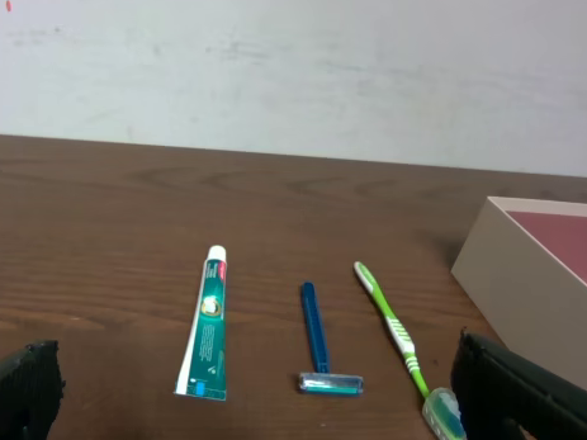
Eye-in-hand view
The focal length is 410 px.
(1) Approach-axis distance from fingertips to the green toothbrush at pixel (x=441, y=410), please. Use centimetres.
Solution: Roughly 11.1 centimetres.
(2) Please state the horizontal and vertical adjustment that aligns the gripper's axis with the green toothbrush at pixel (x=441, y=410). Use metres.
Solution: The in-plane displacement from the gripper axis to the green toothbrush at pixel (x=441, y=410) amounts to 0.125 metres right and 0.159 metres down.
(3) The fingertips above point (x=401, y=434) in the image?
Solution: Yes.
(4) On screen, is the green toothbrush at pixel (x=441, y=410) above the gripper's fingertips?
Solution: No.
